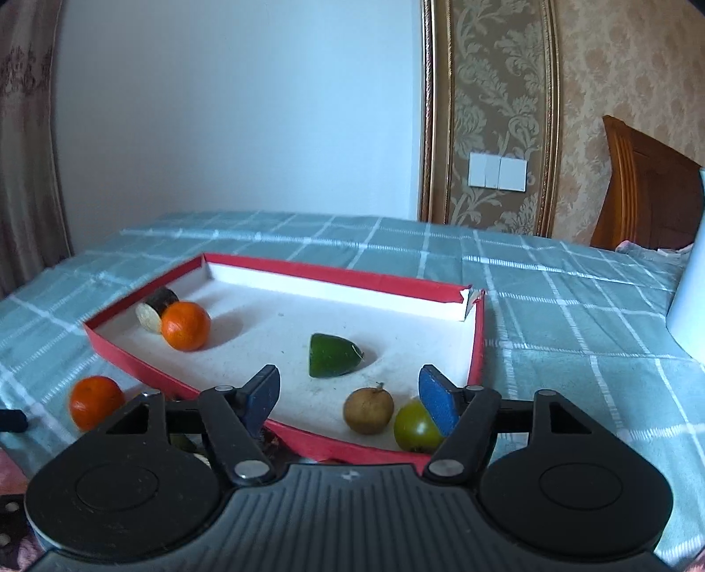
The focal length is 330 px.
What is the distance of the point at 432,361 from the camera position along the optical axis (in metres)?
0.246

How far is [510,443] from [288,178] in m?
0.846

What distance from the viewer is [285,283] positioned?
34.5cm

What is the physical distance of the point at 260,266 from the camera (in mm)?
354

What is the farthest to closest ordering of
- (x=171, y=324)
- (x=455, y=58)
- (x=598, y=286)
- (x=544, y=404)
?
(x=455, y=58)
(x=598, y=286)
(x=171, y=324)
(x=544, y=404)

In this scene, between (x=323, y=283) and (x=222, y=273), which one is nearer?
(x=323, y=283)

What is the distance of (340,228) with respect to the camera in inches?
22.31

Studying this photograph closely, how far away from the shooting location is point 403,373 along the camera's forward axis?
0.236 metres

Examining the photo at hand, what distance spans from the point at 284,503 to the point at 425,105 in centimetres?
82.5

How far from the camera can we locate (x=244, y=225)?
0.598 meters

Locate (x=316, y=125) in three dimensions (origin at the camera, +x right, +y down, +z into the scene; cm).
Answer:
(-9.5, -42.7, 80.6)

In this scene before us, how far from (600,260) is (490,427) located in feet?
1.920

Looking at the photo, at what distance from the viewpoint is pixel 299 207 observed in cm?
90.0

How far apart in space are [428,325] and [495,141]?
67.6 cm

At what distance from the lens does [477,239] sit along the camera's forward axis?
1.741ft

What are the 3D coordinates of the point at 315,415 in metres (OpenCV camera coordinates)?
(-0.024, 0.083, 0.200)

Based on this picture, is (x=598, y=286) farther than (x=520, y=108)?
No

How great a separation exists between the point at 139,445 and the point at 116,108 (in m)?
1.153

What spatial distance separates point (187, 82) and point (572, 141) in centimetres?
114.9

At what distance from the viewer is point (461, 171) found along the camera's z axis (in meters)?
0.771

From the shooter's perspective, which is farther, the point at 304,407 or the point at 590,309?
the point at 590,309

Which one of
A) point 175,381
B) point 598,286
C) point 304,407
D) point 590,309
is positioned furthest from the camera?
point 598,286

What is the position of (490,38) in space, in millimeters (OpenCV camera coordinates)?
(355, -639, 617)
